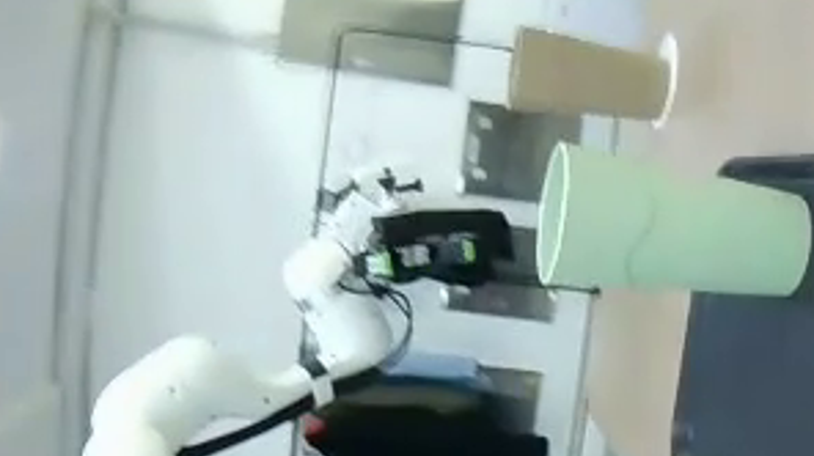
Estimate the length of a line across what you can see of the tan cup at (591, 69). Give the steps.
Physical size ≈ 6.8 cm
Edges: (586, 113), (594, 44)
Size in pixels = √((594 − 586)² + (113 − 44)²) = 69 px
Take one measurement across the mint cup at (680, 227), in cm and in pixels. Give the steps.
Physical size ≈ 17.2 cm
Edges: (539, 212), (810, 242)
Size in pixels = √((810 − 539)² + (242 − 212)²) = 273 px
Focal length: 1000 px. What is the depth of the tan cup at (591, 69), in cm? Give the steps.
Depth = focal length × physical size ÷ size in pixels = 1000 × 6.8 ÷ 69 = 98.6 cm
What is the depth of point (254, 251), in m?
4.258
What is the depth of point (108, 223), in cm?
416.9
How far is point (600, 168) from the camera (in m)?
0.570
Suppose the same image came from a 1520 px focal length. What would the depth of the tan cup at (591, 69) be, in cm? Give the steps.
Depth = focal length × physical size ÷ size in pixels = 1520 × 6.8 ÷ 69 = 149.8 cm
